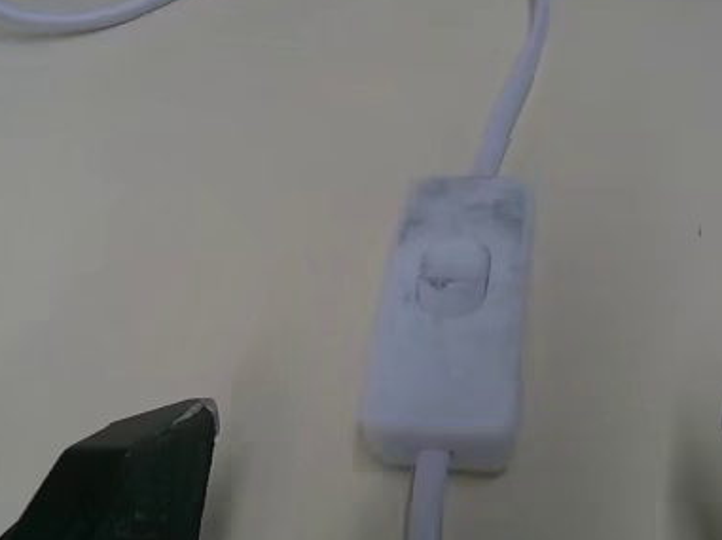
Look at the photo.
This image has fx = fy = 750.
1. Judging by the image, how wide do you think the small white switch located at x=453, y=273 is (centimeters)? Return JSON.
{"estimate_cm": 1.1}
